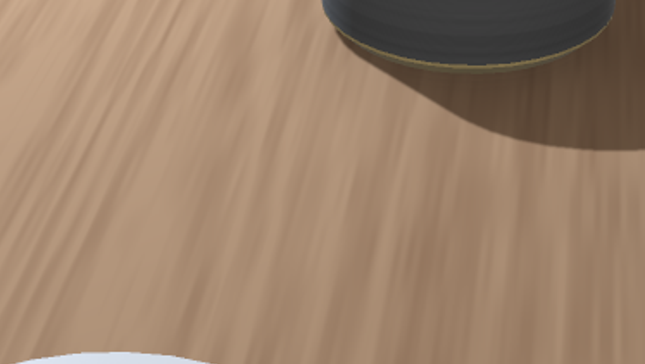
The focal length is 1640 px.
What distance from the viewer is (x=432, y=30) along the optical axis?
44.8cm

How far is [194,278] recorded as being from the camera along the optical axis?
380 millimetres

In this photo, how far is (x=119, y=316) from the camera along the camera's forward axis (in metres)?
0.37

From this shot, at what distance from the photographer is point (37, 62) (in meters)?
0.47

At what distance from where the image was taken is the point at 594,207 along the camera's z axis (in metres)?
0.40

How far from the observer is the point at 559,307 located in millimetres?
370

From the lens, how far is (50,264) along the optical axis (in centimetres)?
38.4
